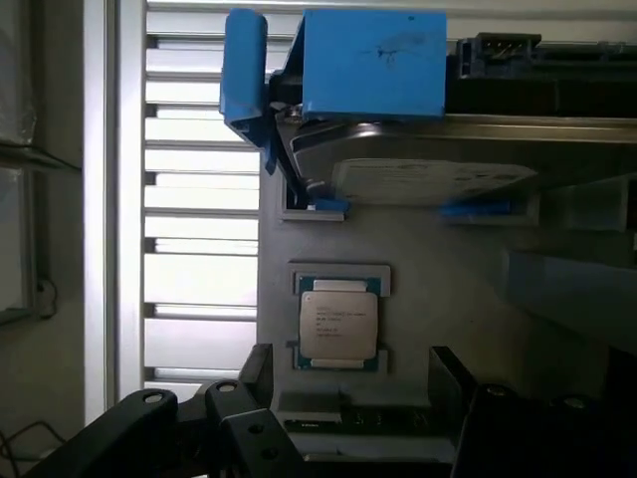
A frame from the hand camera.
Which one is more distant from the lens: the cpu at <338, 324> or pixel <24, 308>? pixel <24, 308>
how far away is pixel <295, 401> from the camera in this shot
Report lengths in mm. 222 mm
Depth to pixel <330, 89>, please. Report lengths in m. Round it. 0.07 m
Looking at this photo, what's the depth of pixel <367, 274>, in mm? 218 mm
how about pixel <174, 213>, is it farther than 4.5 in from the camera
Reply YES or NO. YES
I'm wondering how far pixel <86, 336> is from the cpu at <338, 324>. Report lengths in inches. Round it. 6 in
